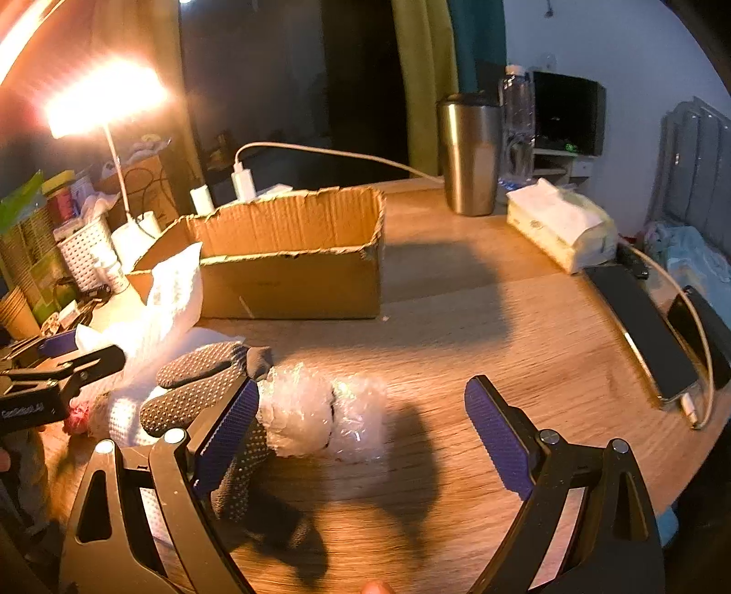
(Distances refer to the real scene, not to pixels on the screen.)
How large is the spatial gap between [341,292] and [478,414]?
0.427ft

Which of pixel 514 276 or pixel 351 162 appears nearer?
pixel 514 276

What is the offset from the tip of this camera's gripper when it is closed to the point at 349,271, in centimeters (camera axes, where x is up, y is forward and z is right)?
(5.5, 5.8, -0.9)

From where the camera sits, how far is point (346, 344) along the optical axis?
206 mm

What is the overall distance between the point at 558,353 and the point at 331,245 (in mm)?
249

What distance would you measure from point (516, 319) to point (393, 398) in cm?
11.8

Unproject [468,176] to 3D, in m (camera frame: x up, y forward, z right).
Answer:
(0.154, 0.312, 0.135)

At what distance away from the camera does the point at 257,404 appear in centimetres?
10.7

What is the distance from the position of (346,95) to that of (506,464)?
3.132 ft

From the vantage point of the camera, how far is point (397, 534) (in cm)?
10.0

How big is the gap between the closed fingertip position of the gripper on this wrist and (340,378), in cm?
5.4

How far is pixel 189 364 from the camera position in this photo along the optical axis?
0.146 metres

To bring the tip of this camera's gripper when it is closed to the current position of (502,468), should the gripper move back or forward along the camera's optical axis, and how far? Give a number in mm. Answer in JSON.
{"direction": "back", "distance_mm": 57}

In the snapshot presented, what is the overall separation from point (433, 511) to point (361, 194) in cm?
27.1

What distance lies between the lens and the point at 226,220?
11.93 inches

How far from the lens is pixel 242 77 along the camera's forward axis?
567 millimetres

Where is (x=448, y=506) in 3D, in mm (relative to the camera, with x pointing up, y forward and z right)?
(-104, 108, 44)

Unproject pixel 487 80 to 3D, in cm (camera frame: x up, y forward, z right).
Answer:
(104.6, 94.3, 60.2)

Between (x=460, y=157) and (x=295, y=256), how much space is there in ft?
0.830

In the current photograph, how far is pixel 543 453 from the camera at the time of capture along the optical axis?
0.061 meters

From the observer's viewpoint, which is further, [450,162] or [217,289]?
[450,162]

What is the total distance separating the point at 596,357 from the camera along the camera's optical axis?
15.4cm

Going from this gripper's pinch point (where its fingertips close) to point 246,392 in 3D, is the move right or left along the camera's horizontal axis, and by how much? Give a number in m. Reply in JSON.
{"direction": "left", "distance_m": 0.046}

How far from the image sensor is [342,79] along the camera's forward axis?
68.6 centimetres

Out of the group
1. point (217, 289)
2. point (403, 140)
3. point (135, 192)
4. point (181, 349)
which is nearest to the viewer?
point (181, 349)

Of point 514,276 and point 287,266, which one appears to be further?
point 514,276

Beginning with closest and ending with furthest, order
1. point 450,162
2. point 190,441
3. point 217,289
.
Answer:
point 190,441
point 217,289
point 450,162
